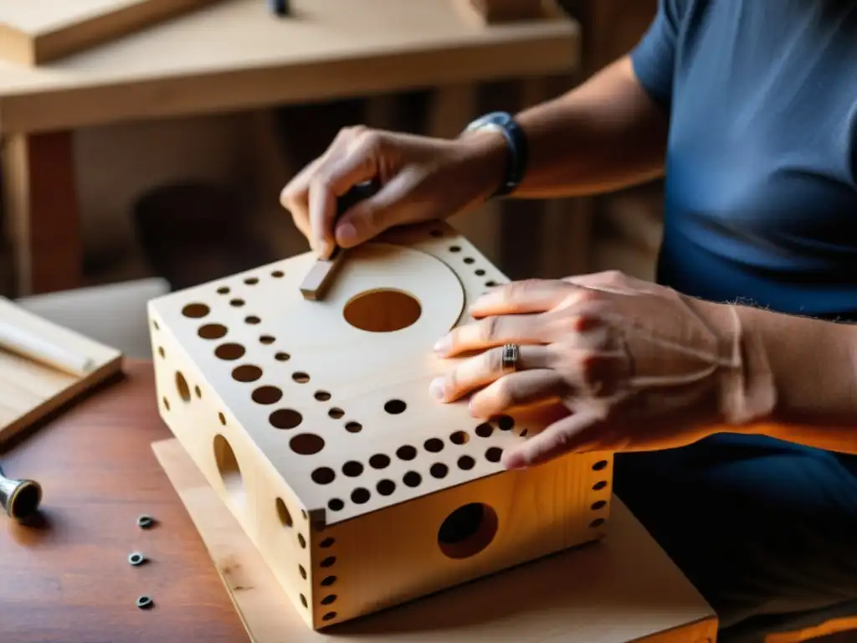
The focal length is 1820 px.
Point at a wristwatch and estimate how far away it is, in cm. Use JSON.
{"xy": [511, 146], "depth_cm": 128.2}
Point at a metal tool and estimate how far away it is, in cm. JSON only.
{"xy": [332, 262], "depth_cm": 115.4}
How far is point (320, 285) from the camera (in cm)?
112.9
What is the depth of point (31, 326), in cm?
124.2
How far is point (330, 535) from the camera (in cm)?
98.5
